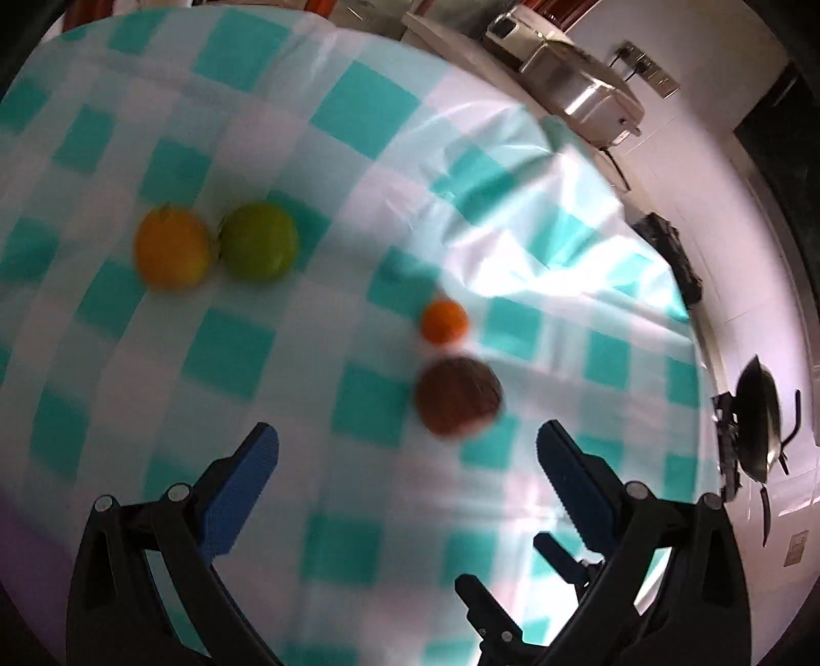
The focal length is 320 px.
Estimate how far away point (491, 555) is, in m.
0.225
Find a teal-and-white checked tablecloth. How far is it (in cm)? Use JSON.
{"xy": [359, 103], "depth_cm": 16.2}
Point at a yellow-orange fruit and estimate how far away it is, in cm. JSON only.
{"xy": [172, 249], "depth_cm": 15.1}
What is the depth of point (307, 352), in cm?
22.2
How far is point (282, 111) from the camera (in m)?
0.156
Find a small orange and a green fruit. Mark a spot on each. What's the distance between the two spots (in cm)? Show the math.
Small orange: at (445, 321), depth ≈ 25.5 cm
Green fruit: at (260, 241), depth ≈ 18.3 cm
Offset in the image plane ≈ 13.5 cm
Depth offset = 25.5 − 18.3 = 7.2 cm
Straight-line distance = √(offset in the image plane² + depth offset²) = √(13.5² + 7.2²) = 15.3 cm
